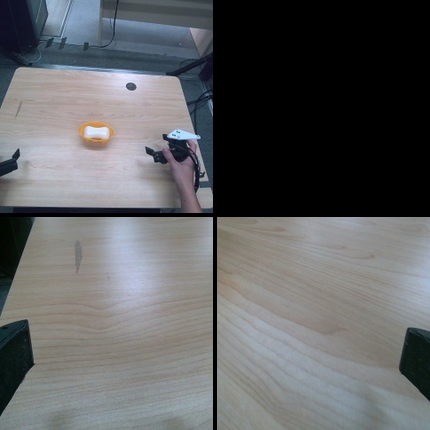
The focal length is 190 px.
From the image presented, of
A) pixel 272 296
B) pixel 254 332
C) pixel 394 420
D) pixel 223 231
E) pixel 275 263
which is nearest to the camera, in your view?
pixel 394 420

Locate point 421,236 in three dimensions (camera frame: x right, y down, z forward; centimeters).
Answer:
(10.4, -9.5, 22.8)

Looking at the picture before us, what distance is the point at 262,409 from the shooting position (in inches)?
4.86

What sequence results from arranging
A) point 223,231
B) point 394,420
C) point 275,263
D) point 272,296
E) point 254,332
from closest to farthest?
point 394,420 → point 254,332 → point 272,296 → point 275,263 → point 223,231

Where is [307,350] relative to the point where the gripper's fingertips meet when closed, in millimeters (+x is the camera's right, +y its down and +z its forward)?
(-2, 14, 36)

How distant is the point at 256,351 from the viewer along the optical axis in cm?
14.7

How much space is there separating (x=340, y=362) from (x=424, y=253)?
148mm

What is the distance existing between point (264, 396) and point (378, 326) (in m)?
0.102

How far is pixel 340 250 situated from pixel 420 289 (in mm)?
89

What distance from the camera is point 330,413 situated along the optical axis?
12.5cm

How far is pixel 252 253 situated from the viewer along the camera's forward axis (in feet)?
0.710

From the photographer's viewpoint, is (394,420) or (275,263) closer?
(394,420)

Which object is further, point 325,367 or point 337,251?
point 337,251

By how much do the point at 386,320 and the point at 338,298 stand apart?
4.4 cm

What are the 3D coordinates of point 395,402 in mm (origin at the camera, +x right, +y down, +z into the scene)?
(45, 50, 130)

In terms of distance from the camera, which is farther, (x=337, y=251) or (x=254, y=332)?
(x=337, y=251)

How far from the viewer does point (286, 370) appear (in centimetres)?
13.9

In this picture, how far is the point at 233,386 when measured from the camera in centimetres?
13.1

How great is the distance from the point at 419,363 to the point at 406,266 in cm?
13.9

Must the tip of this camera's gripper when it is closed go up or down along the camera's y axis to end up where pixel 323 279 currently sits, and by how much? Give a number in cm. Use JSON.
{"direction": "up", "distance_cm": 4.9}

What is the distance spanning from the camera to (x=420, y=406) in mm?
130

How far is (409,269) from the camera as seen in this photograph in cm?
20.0

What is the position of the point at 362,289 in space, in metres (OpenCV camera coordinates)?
(0.035, -0.031, 0.184)

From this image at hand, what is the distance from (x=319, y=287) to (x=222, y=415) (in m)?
0.132

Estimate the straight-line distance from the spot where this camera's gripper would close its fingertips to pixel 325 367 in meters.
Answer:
0.040

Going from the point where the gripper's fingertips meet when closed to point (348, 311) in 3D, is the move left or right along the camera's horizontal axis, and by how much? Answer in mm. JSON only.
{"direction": "right", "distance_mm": 31}

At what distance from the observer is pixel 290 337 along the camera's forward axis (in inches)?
6.09
